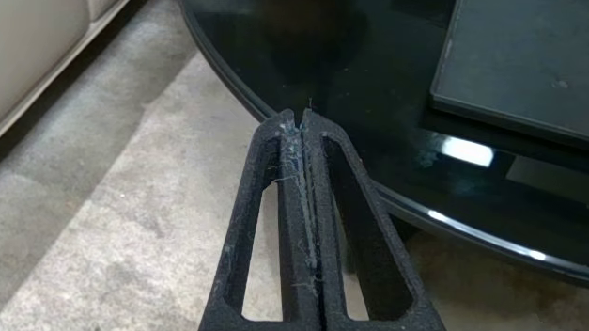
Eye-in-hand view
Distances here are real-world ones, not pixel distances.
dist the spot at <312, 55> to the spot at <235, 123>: 0.564 meters
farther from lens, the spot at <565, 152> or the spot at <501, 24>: the spot at <501, 24>
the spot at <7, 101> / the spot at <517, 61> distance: 0.717 meters
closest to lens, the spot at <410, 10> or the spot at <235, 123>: the spot at <410, 10>
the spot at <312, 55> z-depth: 0.580 meters
